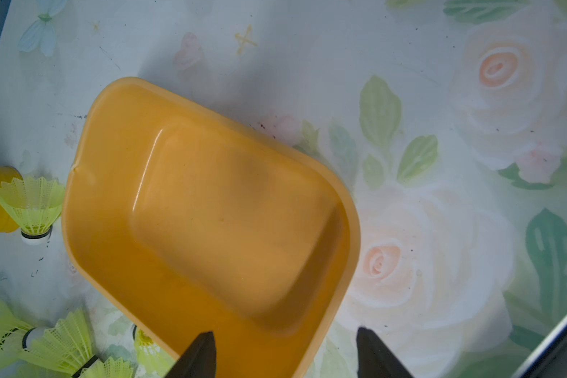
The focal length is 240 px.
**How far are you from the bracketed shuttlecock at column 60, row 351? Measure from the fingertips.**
I'd put it at 32.9 cm.

